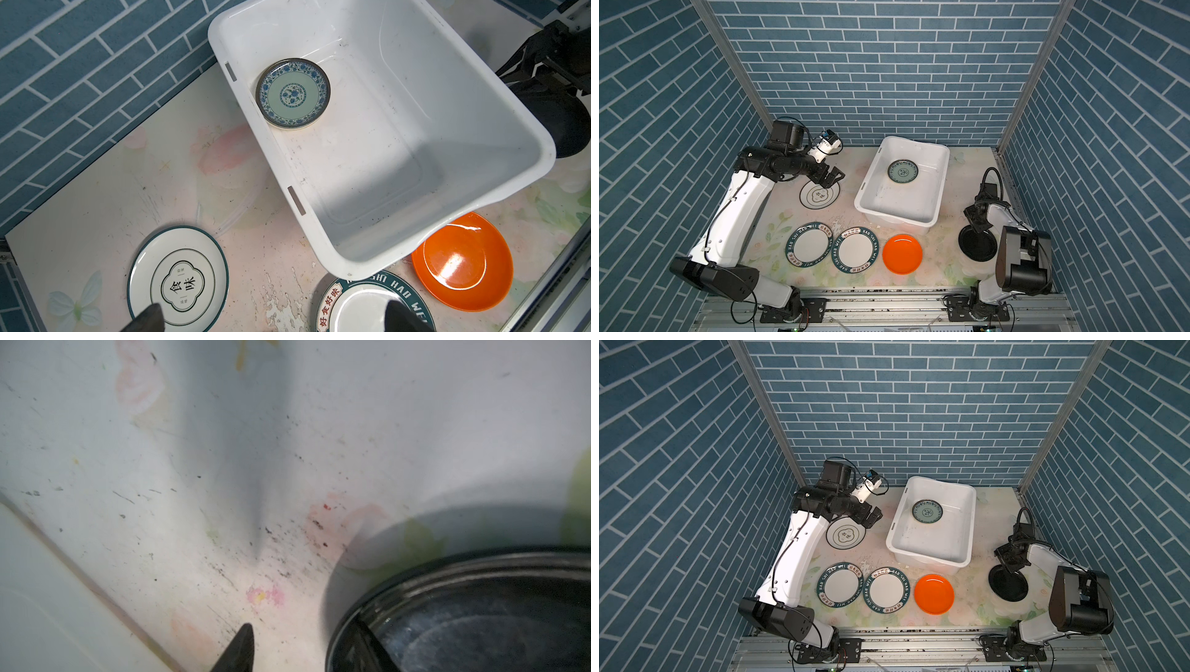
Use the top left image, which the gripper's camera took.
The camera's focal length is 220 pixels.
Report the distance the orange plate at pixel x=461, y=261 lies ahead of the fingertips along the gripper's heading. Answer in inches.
About 8.5 inches.

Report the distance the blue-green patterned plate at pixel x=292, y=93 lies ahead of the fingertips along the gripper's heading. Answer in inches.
About 17.0 inches.

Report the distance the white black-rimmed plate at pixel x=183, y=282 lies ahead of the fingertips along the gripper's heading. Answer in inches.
About 8.9 inches.

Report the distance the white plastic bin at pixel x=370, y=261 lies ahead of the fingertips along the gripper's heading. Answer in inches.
About 5.0 inches.

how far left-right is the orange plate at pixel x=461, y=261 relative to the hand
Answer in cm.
Right: 32.1 centimeters.

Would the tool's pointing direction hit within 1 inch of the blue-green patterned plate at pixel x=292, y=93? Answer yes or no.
No.

